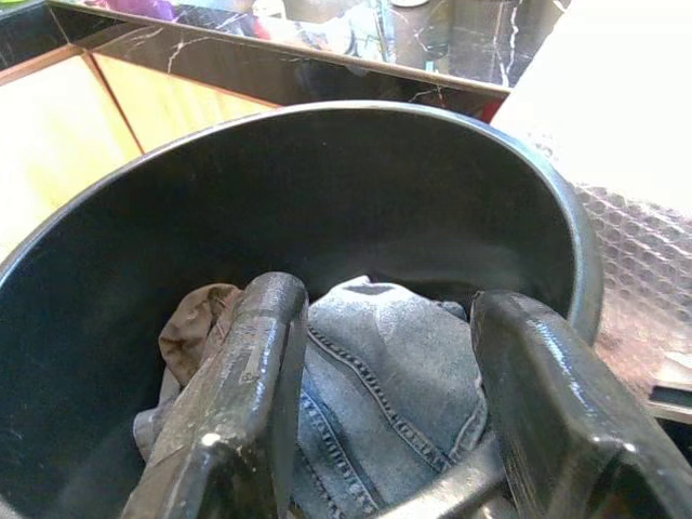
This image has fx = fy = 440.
1. How far from the camera would you say the surface at (414, 117) is? (in m)
I'd say 0.276 m.
2. how far apart the surface at (642, 194) and the blue denim garment located at (395, 395)
(in m)
0.209 m
3. Depth reading at the blue denim garment located at (395, 395)? (in m)
Roughly 0.332 m from the viewpoint.
4. If you measured straight from the brown cloth located at (191, 331) to the surface at (74, 122) with a ruler, what would you get? (in m)
They're about 0.993 m apart.
5. How far apart, point to point, are the surface at (292, 151) and the surface at (621, 82)? (in m)
~0.224 m
